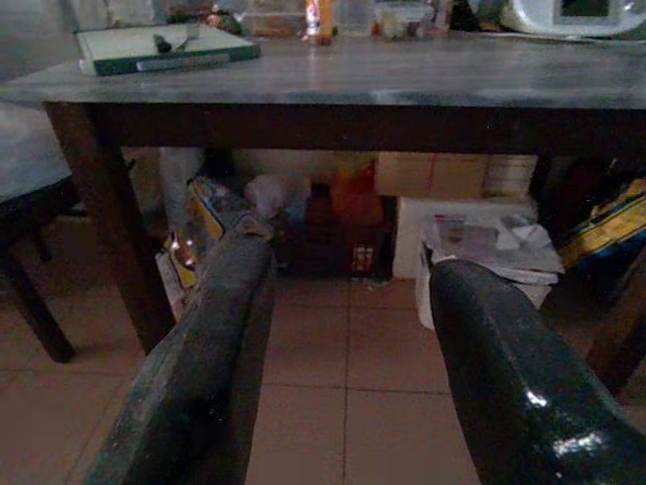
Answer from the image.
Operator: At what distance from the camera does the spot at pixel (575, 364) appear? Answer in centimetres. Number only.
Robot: 6.2
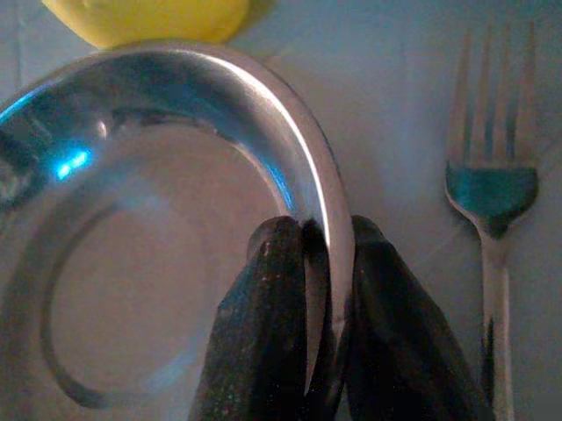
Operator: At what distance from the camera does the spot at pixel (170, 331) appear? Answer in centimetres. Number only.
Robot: 11.8
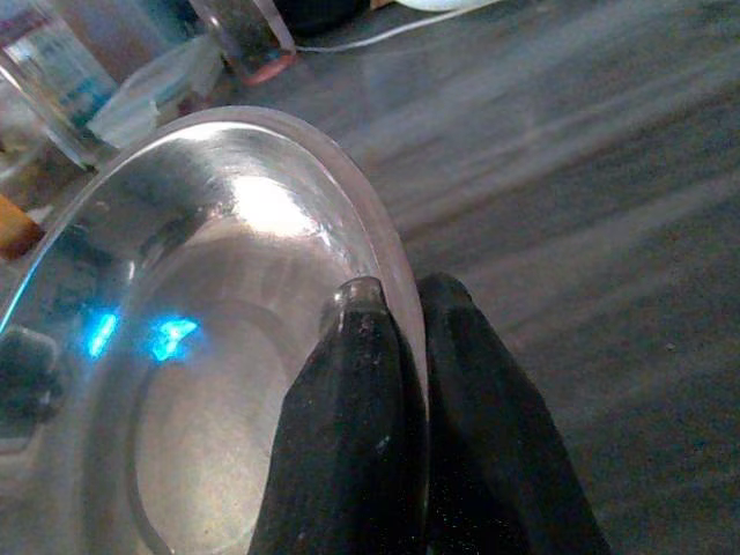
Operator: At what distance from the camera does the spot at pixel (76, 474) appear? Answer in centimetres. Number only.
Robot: 15.0
